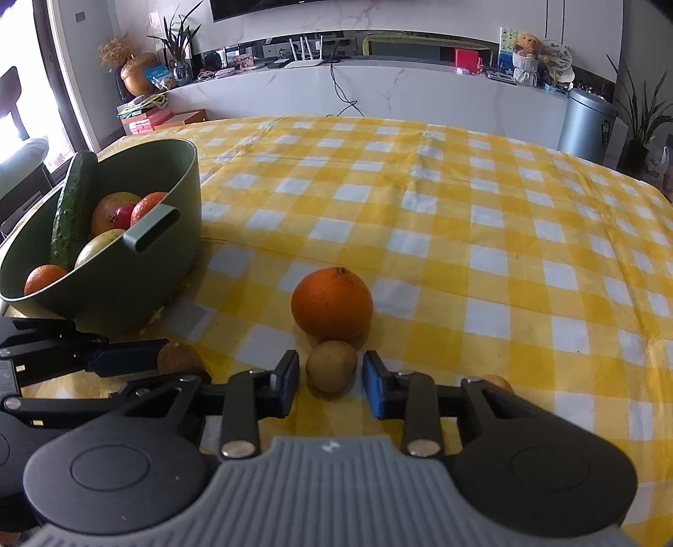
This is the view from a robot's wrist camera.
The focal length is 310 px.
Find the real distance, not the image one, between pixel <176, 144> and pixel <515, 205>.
Approx. 31.4 cm.
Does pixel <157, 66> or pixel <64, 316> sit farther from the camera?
Pixel <157, 66>.
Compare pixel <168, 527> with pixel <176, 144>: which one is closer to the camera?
Pixel <168, 527>.
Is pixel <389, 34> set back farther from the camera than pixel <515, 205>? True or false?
True.
